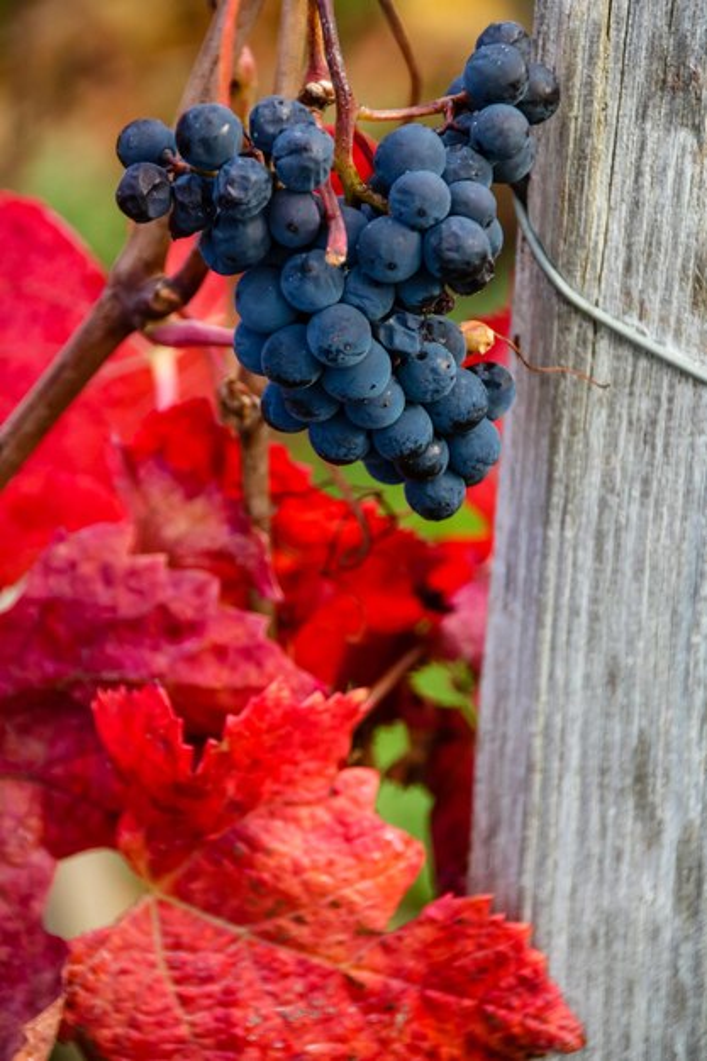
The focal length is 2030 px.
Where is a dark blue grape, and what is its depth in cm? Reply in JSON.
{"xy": [407, 153], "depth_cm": 38.5}
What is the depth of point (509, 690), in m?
0.498
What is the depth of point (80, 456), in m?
0.603
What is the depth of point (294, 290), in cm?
38.5
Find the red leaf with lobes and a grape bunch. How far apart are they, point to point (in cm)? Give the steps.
Red leaf with lobes: pixel (292, 919), depth ≈ 46.9 cm
Grape bunch: pixel (389, 277), depth ≈ 38.5 cm
Difference across the image ≈ 14.0 cm
Depth difference = 46.9 − 38.5 = 8.4 cm
Distance = √(difference across the image² + depth difference²) = √(14.0² + 8.4²) = 16.3 cm
